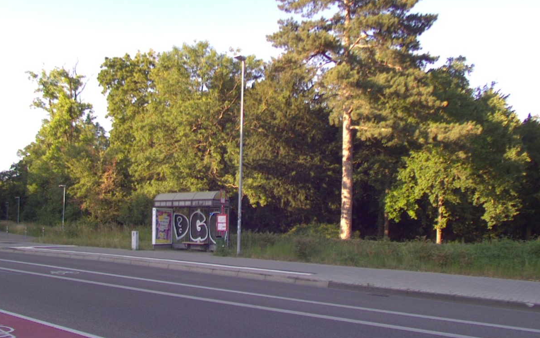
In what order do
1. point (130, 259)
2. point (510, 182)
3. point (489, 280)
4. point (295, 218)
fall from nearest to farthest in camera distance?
point (489, 280), point (130, 259), point (510, 182), point (295, 218)

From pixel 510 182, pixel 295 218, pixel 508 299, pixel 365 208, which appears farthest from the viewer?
pixel 365 208

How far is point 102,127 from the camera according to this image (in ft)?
204

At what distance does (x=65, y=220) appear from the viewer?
40960 mm

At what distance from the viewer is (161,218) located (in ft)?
76.0

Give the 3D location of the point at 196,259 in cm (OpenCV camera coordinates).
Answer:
(-298, 358, 1793)

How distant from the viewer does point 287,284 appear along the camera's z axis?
1248 cm

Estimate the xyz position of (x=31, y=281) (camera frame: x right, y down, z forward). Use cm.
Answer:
(-600, 273, 1048)

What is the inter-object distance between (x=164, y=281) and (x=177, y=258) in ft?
21.8

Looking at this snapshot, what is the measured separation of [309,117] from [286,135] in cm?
415

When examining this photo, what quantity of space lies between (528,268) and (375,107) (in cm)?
2119

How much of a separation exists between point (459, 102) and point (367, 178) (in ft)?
44.6

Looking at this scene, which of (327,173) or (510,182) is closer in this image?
(510,182)

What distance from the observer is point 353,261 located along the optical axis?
667 inches

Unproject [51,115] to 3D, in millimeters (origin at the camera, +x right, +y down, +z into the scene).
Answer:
(-26239, -6390, 51561)

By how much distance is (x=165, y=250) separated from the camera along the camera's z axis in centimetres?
2345

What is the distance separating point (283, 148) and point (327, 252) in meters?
29.2

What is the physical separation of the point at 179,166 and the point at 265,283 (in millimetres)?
23130

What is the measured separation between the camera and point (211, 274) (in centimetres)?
1415

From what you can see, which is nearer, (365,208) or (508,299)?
(508,299)

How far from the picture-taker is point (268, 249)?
1911cm

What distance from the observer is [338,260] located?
17.4 metres

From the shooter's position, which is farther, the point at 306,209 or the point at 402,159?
the point at 402,159
